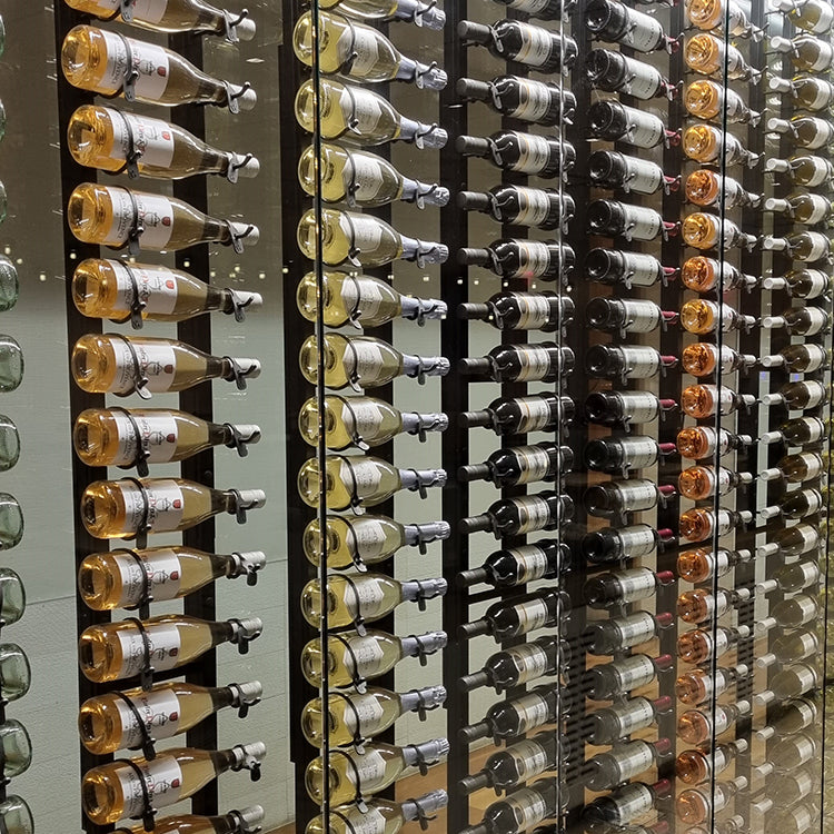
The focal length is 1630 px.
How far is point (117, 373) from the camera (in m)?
2.04
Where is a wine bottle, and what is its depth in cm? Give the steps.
Location: (148, 72)
Edge pixels: (61, 50), (255, 103)
Apparent size = sqrt((255 - 61)^2 + (103 - 50)^2) = 201 px
Real size: about 25.2 cm
Distance from the camera = focal length * real size / apparent size = 1630 * 25.2 / 201 = 204.4 cm
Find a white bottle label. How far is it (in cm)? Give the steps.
Location: (142, 66)
Edge pixels: (100, 30), (167, 85)
Apparent size = sqrt((167 - 100)^2 + (85 - 30)^2) = 87 px
Real size: about 10.8 cm
Distance from the camera = focal length * real size / apparent size = 1630 * 10.8 / 87 = 202.3 cm
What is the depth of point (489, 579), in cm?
261.8
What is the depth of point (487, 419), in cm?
259.8
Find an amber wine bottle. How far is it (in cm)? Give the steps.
Location: (147, 147)
Edge pixels: (67, 129), (258, 169)
Apparent size = sqrt((258 - 67)^2 + (169 - 129)^2) = 195 px
Real size: about 24.6 cm
Distance from the camera = focal length * real size / apparent size = 1630 * 24.6 / 195 = 205.6 cm
